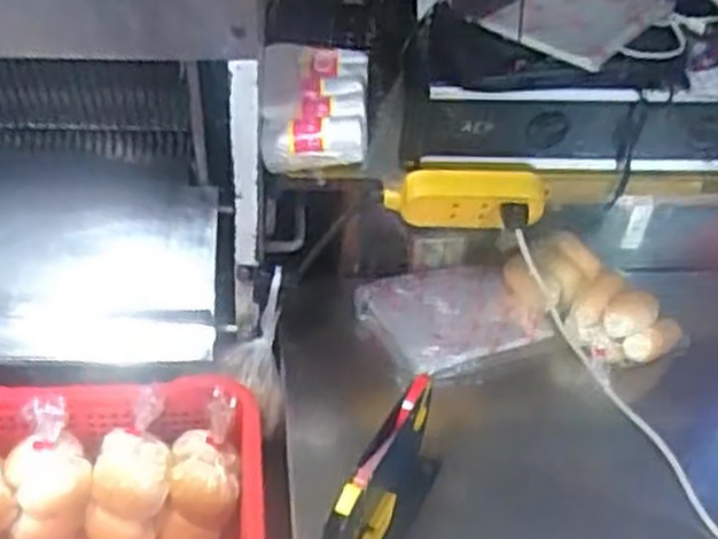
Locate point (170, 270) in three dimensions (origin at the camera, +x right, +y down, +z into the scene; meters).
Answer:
(-0.226, 0.001, 1.033)

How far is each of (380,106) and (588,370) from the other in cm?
38.5

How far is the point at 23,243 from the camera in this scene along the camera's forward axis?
3.395 feet

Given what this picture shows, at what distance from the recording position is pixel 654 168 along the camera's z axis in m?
1.008

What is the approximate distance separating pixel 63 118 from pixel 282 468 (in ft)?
1.653

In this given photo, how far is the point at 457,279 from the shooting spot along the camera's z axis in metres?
1.140

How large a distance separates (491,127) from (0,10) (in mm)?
492

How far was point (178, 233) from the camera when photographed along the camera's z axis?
1036 mm

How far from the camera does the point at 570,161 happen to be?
38.38 inches

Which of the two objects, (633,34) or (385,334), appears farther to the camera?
(385,334)

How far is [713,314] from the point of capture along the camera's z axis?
1.265 metres

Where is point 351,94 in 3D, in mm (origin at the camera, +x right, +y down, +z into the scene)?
(-11, -184, 964)

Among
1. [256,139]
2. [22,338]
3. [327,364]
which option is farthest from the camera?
[327,364]

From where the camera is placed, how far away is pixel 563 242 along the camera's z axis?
3.652ft

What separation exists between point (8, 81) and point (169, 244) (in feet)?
0.922

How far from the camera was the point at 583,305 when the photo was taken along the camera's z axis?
1.038 m

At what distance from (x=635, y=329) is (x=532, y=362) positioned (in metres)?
0.117

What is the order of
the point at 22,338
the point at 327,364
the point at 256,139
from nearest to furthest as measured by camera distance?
1. the point at 256,139
2. the point at 22,338
3. the point at 327,364

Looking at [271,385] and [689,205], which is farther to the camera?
[689,205]

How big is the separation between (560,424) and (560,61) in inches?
20.70

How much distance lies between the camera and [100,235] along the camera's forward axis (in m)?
1.041

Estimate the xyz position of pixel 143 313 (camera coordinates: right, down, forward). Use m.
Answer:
(-0.256, 0.053, 1.020)

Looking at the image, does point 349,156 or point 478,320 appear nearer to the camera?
point 349,156
